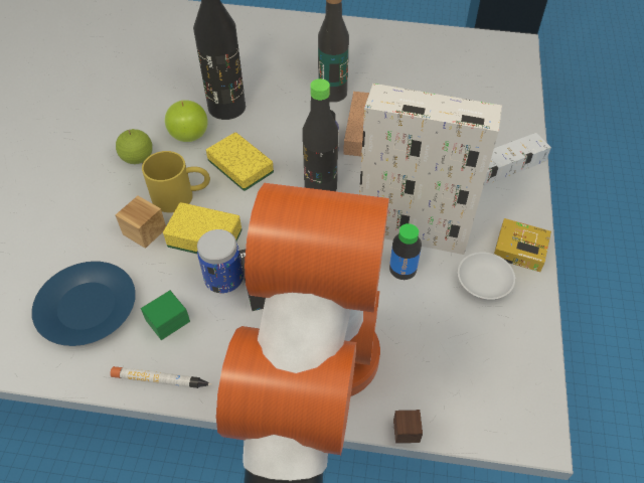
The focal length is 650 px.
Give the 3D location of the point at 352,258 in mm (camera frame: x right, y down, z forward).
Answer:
(25, 13, 525)

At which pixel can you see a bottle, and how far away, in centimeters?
[406,253], 100.7 centimeters

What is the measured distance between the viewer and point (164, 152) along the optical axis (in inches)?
44.62

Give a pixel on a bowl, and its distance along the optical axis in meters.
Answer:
(486, 276), 1.061 meters

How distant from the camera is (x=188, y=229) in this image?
107.8 cm

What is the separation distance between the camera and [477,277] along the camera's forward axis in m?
1.06

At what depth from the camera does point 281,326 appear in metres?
0.56

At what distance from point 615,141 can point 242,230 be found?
2.03m

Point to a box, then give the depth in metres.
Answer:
(428, 161), 0.949 metres

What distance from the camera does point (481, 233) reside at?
1121mm

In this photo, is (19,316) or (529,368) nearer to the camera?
(529,368)

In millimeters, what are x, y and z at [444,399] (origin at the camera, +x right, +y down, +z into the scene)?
(176, 228, 933)

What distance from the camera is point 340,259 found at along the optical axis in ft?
1.73

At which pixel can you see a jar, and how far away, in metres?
[219, 261], 0.979 metres

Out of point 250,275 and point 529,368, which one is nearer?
point 250,275

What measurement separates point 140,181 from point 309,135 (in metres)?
0.34

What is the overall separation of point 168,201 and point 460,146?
513mm

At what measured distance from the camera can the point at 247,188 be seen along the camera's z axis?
1182mm

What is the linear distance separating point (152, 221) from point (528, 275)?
0.63 metres

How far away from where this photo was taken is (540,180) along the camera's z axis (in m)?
1.20

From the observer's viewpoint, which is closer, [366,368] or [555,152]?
[366,368]
